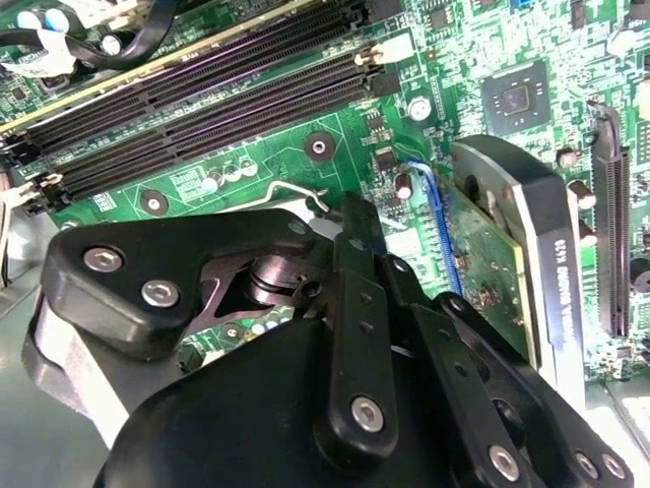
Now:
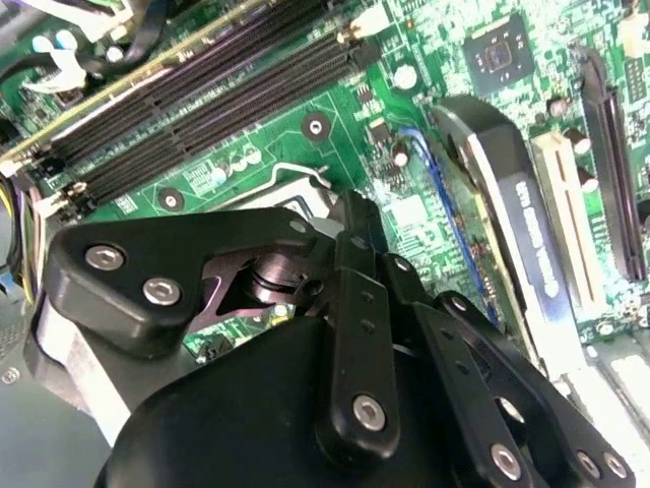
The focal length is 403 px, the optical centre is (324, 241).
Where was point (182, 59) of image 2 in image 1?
[185, 59]
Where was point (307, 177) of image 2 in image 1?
[304, 198]
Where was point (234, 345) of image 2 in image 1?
[204, 357]
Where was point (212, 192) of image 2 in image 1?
[200, 200]
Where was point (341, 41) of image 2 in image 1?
[359, 63]
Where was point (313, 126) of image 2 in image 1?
[316, 146]
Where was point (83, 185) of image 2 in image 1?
[59, 177]
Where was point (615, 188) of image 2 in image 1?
[612, 245]
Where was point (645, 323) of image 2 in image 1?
[618, 375]
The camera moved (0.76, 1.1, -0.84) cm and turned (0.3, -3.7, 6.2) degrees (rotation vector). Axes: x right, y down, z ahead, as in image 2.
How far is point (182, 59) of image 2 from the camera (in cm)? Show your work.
In image 1: (185, 59)
Lens distortion: small
Corrected for the turn = (185, 59) rotated by (-0.3, 3.7, -6.2) degrees = (196, 80)
Shift in y = 80 - 59 = 21 px
Pixels from centre = 80 - 241 = -161 px
Depth = (focal length * move down - pixels from centre * move ahead) / shift = (403 * 1.1 - (-161) * (-0.84)) / 21 = (443.3 - 135.24) / 21 = 308.06 / 21 = 14.7 cm
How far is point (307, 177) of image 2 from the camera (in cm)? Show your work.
In image 1: (304, 198)
Lens distortion: small
Corrected for the turn = (304, 198) rotated by (-0.3, 3.7, -6.2) degrees = (326, 201)
Shift in y = 201 - 177 = 24 px
Pixels from centre = 201 - 241 = -40 px
Depth = (focal length * move down - pixels from centre * move ahead) / shift = (403 * 1.1 - (-40) * (-0.84)) / 24 = (443.3 - 33.6) / 24 = 409.7 / 24 = 17.1 cm
